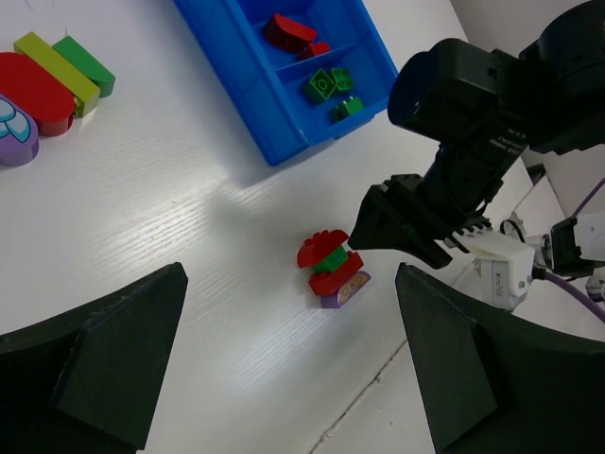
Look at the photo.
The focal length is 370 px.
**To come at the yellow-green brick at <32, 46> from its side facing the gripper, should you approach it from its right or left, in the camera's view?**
right

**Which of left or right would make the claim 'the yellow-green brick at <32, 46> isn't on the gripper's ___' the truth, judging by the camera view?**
right

